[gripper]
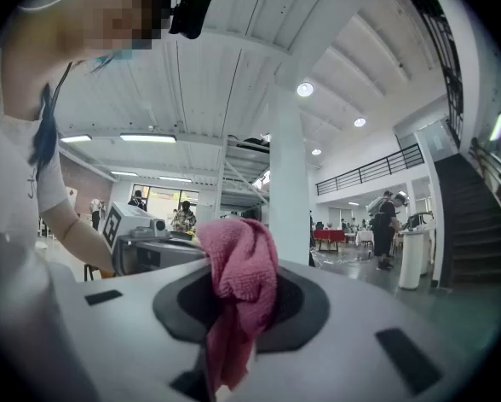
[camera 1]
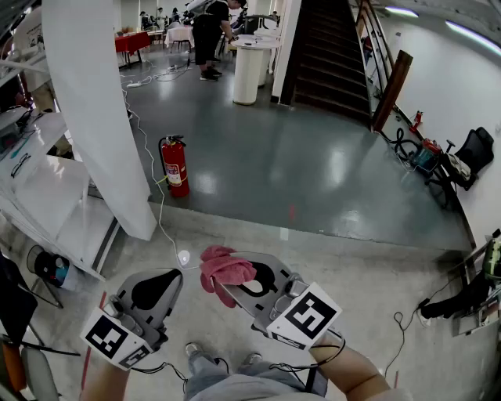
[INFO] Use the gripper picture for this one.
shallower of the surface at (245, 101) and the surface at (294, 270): The surface at (294, 270)
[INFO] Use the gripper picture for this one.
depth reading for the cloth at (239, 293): 69 mm
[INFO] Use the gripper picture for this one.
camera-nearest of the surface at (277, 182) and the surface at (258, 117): The surface at (277, 182)
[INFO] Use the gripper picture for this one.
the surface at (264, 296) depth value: 70 mm
